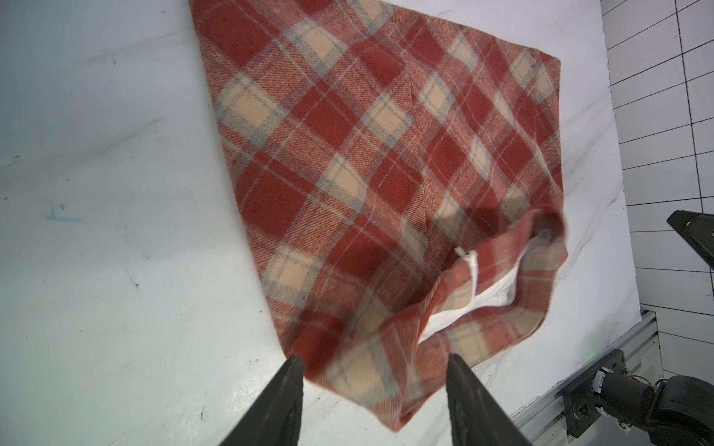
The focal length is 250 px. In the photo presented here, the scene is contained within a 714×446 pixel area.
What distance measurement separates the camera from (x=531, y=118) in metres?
0.393

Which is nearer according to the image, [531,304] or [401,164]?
[401,164]

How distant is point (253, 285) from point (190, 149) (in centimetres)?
11.1

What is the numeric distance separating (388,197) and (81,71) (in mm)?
243

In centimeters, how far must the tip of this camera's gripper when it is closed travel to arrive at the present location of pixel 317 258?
13.6

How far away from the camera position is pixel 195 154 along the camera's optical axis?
7.65 inches

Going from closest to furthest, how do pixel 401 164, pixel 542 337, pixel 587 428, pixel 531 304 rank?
pixel 401 164, pixel 531 304, pixel 542 337, pixel 587 428

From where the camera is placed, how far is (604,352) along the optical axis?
18.49 inches

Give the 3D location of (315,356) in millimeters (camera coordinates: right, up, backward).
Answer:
(-43, -106, -212)

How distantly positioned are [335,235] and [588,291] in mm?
503

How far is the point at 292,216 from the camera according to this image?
213mm

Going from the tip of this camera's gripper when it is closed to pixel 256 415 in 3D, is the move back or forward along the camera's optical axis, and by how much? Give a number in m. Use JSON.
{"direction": "back", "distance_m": 0.028}

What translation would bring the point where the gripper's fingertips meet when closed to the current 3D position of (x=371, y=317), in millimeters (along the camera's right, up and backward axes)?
(5, -35, -146)

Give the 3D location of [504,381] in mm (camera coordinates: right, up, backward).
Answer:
(189, -203, -343)

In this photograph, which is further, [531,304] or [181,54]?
[531,304]

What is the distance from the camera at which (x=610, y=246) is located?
507 mm

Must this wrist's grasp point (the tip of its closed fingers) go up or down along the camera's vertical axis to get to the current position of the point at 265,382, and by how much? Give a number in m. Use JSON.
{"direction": "down", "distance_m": 0.074}

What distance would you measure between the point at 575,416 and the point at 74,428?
0.592 m

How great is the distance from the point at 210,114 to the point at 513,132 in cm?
38.0

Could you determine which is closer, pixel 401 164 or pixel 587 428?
pixel 401 164

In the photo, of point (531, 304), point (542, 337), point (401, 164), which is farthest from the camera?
point (542, 337)

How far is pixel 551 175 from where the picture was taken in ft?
1.325

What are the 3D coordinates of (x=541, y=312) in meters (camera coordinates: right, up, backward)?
(0.219, -0.105, -0.313)

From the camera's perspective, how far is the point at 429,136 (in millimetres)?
288

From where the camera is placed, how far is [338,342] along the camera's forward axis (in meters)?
0.221

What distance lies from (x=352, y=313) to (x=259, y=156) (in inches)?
6.08

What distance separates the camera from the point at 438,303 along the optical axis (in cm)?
23.1
